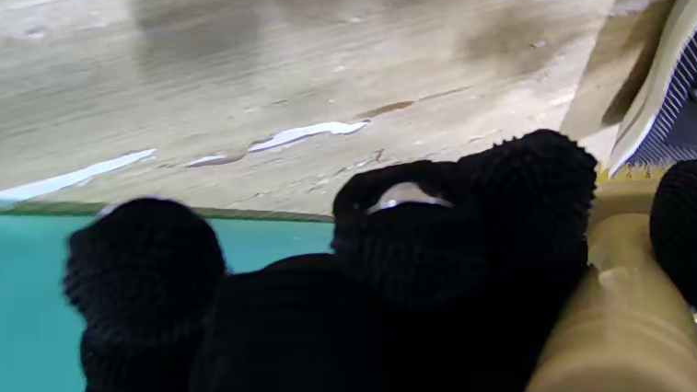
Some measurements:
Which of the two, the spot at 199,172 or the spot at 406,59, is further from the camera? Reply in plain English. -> I'd go with the spot at 199,172.
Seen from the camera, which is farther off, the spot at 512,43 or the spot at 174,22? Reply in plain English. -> The spot at 512,43 is the more distant one.
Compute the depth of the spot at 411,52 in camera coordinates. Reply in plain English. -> Close to 13.7 centimetres.
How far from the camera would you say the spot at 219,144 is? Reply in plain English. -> Close to 14.9 centimetres.
